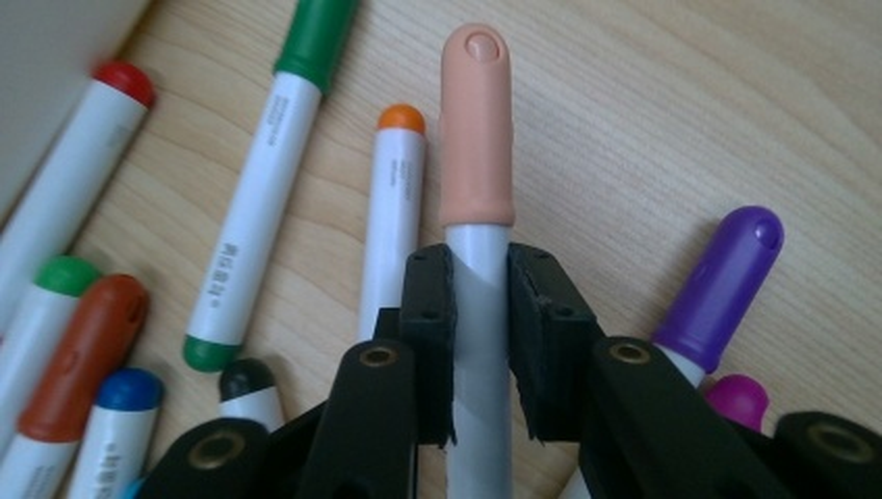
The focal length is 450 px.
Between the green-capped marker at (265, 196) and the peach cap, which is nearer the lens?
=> the peach cap
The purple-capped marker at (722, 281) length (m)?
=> 0.045 m
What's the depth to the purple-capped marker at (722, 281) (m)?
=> 0.115 m
